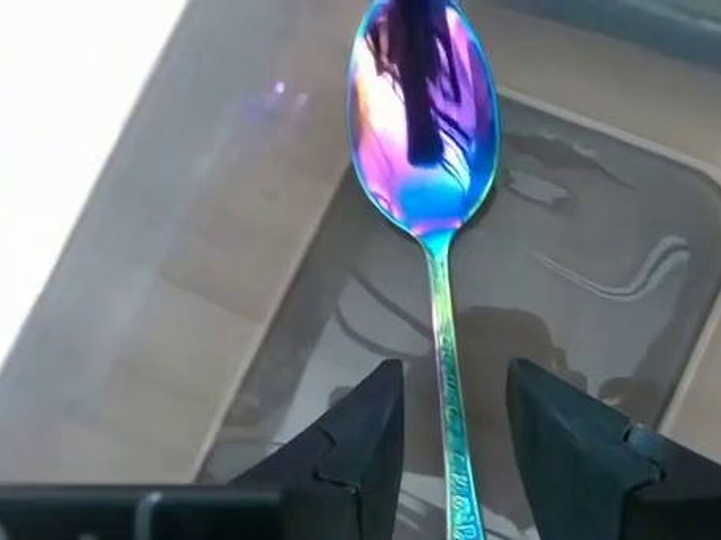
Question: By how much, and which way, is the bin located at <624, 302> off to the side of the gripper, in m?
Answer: Maybe 0.052 m to the right.

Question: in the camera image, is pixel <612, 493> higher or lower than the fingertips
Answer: In the camera image, pixel <612, 493> appears lower than the fingertips.

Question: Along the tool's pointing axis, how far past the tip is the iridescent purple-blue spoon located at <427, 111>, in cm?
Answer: About 4.6 cm along the axis.

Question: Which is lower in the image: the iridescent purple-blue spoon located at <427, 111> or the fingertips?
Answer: The fingertips are lower in the image.

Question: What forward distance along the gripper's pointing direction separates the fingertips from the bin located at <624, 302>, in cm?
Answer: Something like 4.6 cm.

